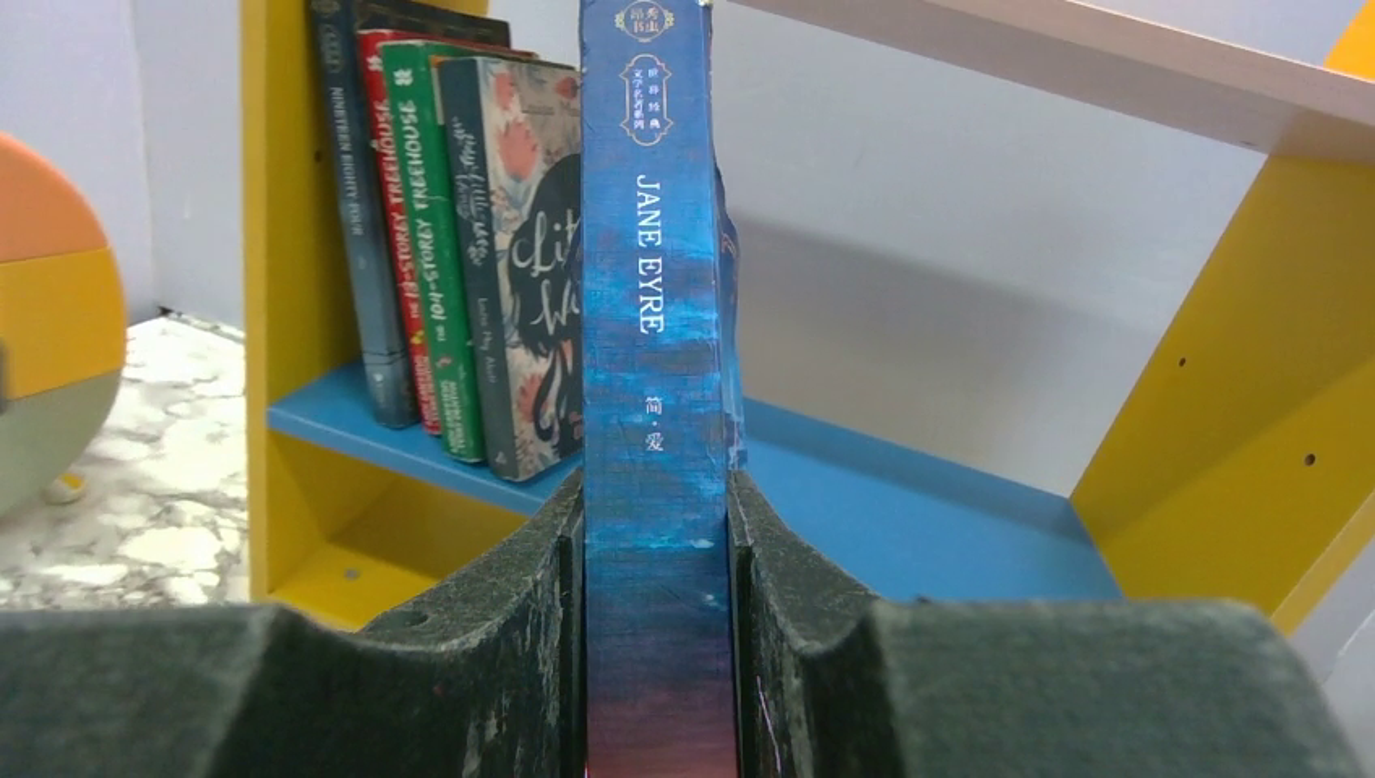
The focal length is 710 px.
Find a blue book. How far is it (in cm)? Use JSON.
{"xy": [655, 446], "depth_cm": 11.6}
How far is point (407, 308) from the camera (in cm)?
35.7
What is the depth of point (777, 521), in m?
0.110
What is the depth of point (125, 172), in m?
0.666
